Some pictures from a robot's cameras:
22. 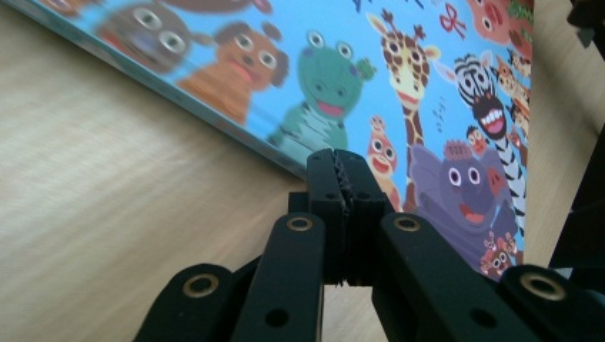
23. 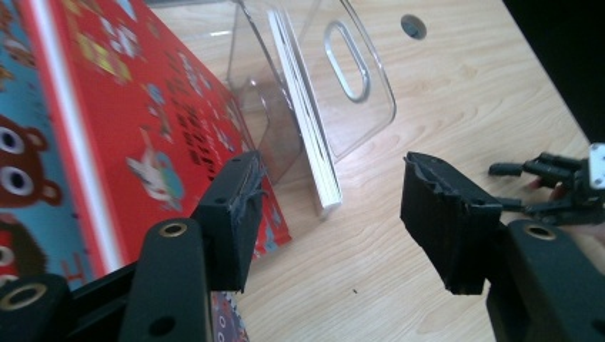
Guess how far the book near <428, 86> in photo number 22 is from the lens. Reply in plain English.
The distance between the camera and the book near <428, 86> in photo number 22 comes out to 0.161 m.

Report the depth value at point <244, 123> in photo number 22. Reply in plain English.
In camera coordinates, point <244, 123> in photo number 22 has a depth of 0.113 m.

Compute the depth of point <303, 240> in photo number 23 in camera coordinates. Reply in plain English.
The distance between the camera and point <303, 240> in photo number 23 comes out to 0.343 m.

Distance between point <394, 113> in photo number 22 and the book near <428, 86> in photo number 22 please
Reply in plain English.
The distance of point <394, 113> in photo number 22 from the book near <428, 86> in photo number 22 is about 0.037 m.

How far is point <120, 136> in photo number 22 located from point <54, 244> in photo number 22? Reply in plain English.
The actual distance between point <120, 136> in photo number 22 and point <54, 244> in photo number 22 is close to 0.038 m.

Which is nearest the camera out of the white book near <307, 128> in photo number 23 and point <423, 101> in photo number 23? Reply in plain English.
Of the white book near <307, 128> in photo number 23 and point <423, 101> in photo number 23, the camera is closer to the white book near <307, 128> in photo number 23.

